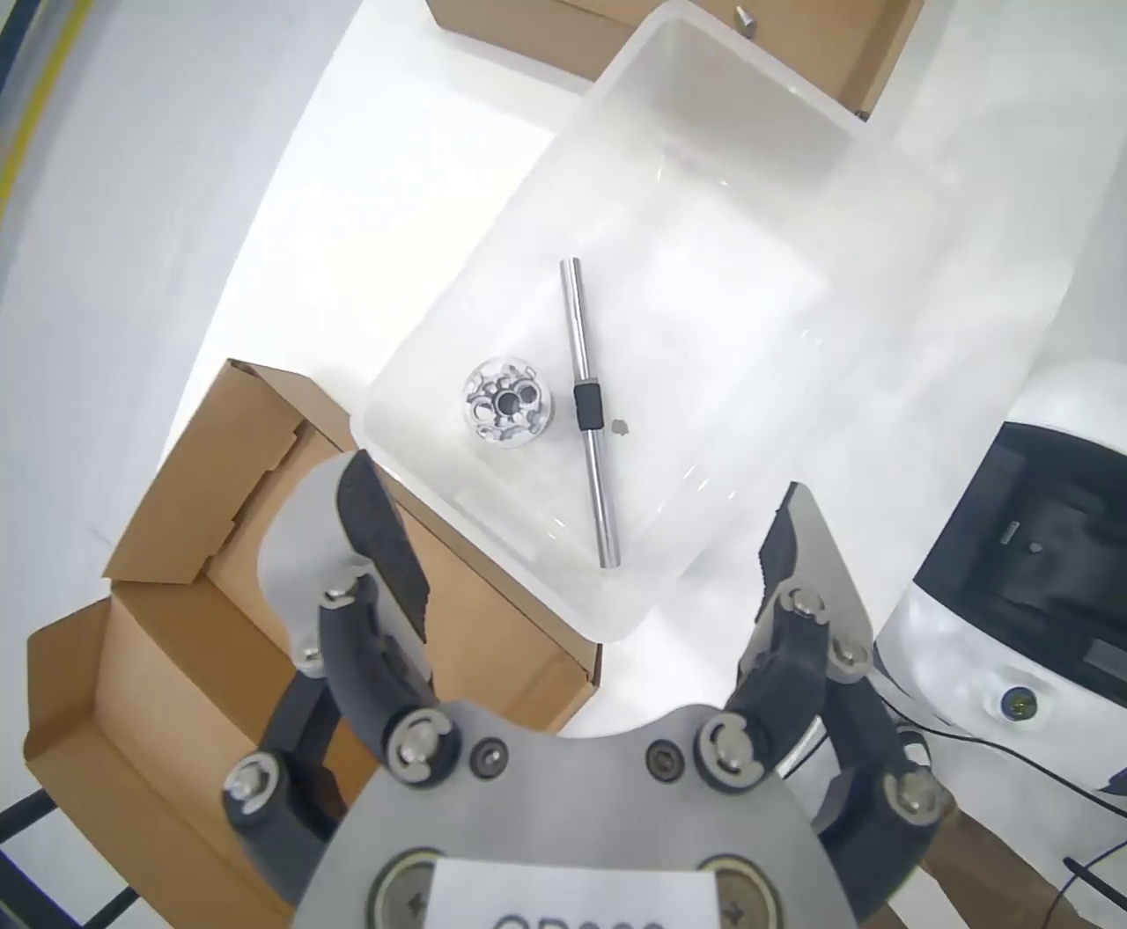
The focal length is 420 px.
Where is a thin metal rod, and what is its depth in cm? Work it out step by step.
Location: (569, 269)
Edges: (570, 258), (609, 568)
Span in the image = √((609 − 570)² + (568 − 258)²) = 312 px
Real span ≈ 22.4 cm
Depth = focal length × real span / span in the image = 420 × 22.4 / 312 = 30.2 cm
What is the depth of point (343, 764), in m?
0.320
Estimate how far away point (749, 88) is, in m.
0.233
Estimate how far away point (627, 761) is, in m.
0.058
